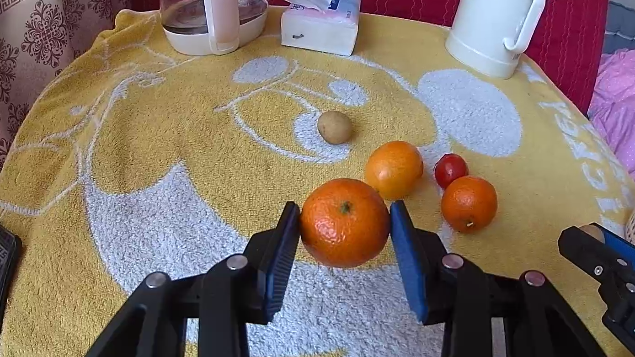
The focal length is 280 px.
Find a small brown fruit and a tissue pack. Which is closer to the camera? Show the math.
Small brown fruit: at (334, 127), depth ≈ 21.7 cm
Tissue pack: at (322, 22), depth ≈ 31.5 cm
Comparison: 21.7 < 31.5
Closer: small brown fruit
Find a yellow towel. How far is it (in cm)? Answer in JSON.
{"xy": [165, 155], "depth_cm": 18.8}
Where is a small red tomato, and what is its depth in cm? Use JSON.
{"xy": [450, 171], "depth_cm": 19.8}
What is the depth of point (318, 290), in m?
0.141
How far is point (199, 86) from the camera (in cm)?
25.2
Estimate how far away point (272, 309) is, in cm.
6.7
